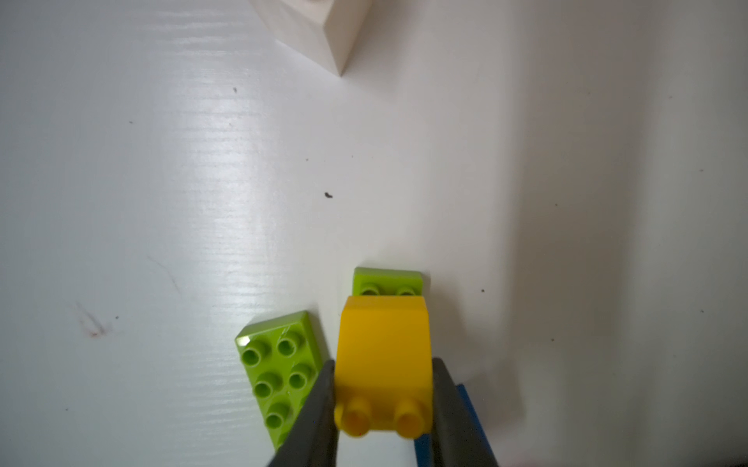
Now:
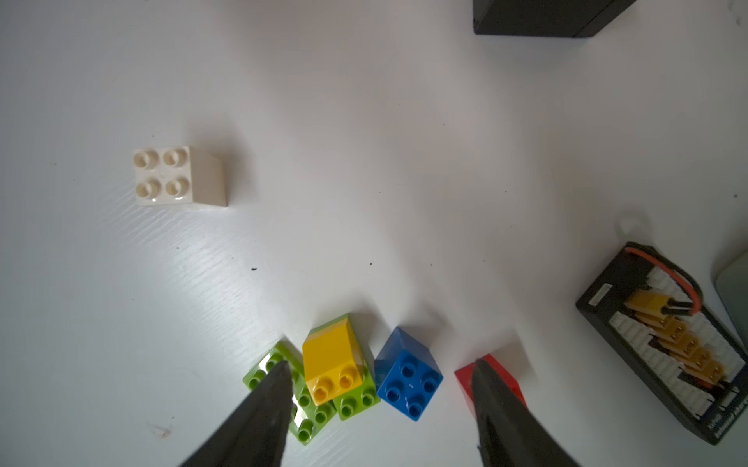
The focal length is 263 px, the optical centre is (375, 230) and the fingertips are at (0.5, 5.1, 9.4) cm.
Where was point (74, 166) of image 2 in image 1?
out of view
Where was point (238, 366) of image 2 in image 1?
[237, 307]
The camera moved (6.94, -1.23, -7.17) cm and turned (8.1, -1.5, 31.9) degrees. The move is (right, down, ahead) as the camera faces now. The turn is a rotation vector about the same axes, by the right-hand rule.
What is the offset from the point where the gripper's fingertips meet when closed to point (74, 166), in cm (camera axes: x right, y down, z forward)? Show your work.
Match in image 1: out of view, so can't triangulate
Depth: about 17.7 cm
Right of the camera: about -20.4 cm
Down from the camera: about -4.1 cm
From the fingertips = (right, down, depth) - fingertips = (-20.4, -4.1, 17.7) - (0.5, 5.1, 9.4) = (-20.9, -9.2, 8.3) cm
Would closing now pinch that exact spot? no
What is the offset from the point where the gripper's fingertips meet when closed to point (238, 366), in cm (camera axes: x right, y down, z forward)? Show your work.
Match in image 1: (237, 307)
Lens distortion: small
With the camera's turn undone = (237, 307) rotated by (-8.1, 1.5, -31.9) degrees = (311, 411)
Shift in x = 311 - 238 = 73 px
Pixels from centre = 311 - 375 = -64 px
Depth = (focal length * move right - pixels from centre * move ahead) / shift = (263 * 6.94 - (-64) * (-7.17)) / 73 = (1825.22 - 458.88) / 73 = 1366.34 / 73 = 18.7 cm
Right of the camera: about -9.8 cm
Down from the camera: about 9.1 cm
From the fingertips = (right, down, depth) - fingertips = (-9.8, 9.1, 18.7) - (0.5, 5.1, 9.4) = (-10.3, 4.0, 9.3) cm
Would closing now pinch that exact spot? no
